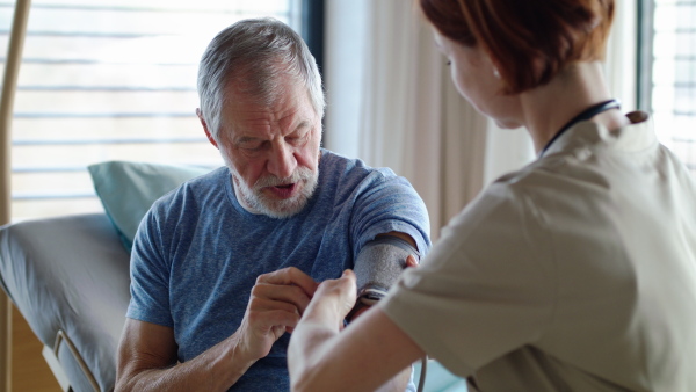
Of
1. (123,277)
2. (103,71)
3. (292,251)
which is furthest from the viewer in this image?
(103,71)

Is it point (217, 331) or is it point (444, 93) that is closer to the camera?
point (217, 331)

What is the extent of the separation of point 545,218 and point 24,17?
5.79 feet

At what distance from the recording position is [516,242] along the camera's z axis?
0.85 metres

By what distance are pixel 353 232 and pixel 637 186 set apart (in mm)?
623

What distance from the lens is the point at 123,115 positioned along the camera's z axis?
3.07m

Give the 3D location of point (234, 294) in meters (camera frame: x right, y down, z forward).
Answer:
(-0.22, 0.19, 1.54)

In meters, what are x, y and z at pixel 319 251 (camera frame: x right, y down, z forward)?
(-0.05, 0.10, 1.48)

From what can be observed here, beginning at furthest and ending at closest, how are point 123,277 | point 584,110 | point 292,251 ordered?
point 123,277 > point 292,251 > point 584,110

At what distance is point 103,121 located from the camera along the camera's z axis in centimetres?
304

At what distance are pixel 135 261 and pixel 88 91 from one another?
152 centimetres

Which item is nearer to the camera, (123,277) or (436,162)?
(123,277)

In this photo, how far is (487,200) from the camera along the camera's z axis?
89cm

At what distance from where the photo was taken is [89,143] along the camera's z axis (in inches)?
119

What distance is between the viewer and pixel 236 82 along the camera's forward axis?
1.50m

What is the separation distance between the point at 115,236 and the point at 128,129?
0.88m

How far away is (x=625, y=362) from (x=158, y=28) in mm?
2593

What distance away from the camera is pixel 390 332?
0.88 metres

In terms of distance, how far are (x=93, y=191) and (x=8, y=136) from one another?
2.87ft

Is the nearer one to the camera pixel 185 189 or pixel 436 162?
pixel 185 189

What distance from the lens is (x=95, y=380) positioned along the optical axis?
1899 mm

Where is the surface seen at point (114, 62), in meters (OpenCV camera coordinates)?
(-0.91, -0.52, 3.02)

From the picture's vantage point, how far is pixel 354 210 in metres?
1.47
